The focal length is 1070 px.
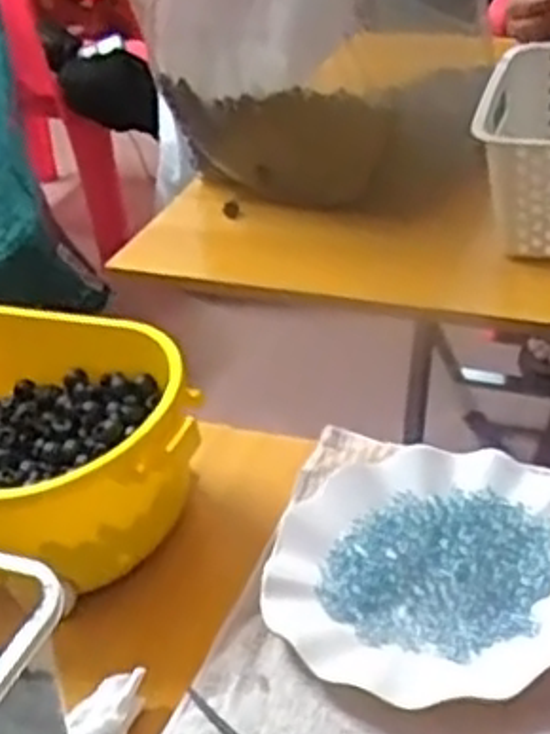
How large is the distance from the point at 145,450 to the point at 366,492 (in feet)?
0.478

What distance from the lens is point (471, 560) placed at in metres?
0.593

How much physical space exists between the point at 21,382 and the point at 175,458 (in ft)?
0.607

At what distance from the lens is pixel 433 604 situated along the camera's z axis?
57.9 cm

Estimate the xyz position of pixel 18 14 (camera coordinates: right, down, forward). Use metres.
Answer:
(-0.402, -0.555, 1.728)

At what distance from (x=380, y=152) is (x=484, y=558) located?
43.7 centimetres

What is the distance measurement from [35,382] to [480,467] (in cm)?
30.5

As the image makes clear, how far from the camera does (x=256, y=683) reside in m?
0.554

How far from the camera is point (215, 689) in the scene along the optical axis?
0.571 meters

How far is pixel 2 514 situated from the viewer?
57.2cm

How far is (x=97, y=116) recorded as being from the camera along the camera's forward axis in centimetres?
195.3

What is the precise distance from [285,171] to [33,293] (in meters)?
0.922

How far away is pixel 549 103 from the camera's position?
0.976m

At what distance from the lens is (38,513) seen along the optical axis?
57.5 centimetres

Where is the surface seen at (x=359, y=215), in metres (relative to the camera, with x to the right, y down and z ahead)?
(0.078, -0.138, 0.974)

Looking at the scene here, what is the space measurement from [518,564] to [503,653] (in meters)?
0.059

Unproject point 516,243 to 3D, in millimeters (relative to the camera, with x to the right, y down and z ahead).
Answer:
(198, -101, 866)

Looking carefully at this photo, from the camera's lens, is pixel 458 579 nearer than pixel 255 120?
Yes

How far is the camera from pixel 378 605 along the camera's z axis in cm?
58.0
